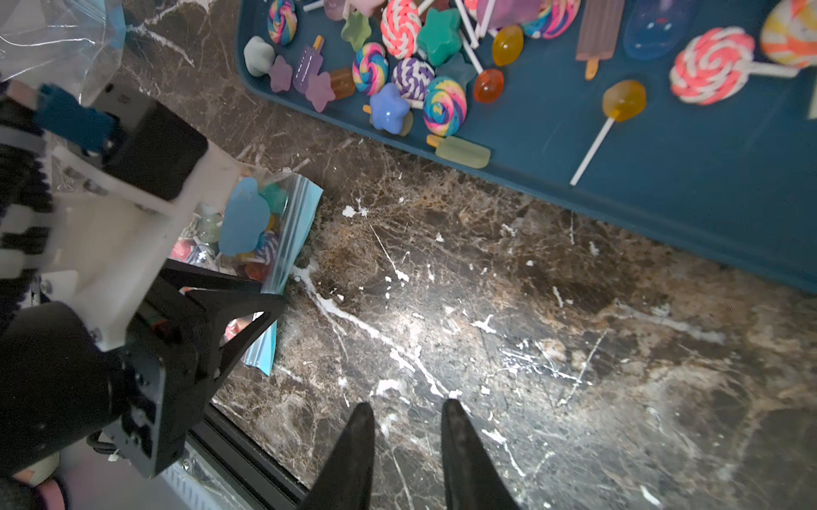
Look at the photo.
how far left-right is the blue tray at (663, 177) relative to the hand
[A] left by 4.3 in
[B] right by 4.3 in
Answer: B
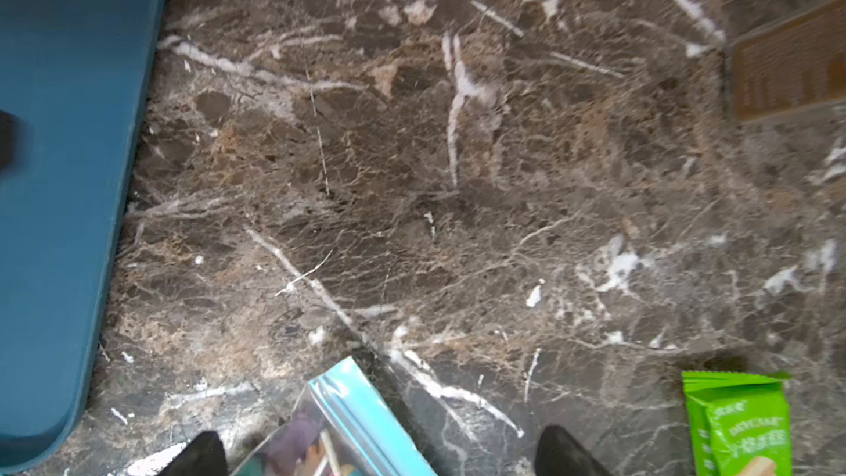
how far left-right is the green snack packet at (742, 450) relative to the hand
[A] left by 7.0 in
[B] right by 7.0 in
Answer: B
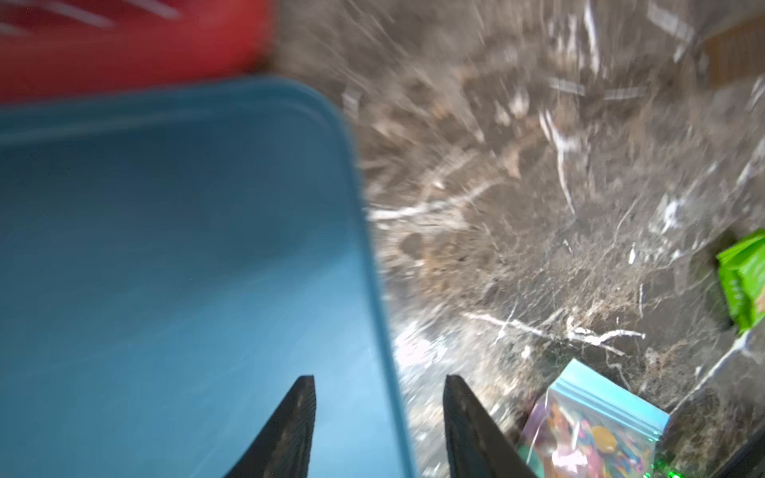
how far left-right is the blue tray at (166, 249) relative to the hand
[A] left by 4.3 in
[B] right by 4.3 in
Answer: A
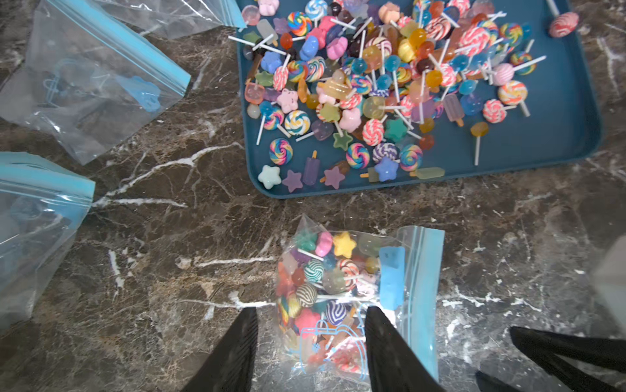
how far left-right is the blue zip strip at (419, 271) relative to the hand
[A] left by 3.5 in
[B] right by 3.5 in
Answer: B
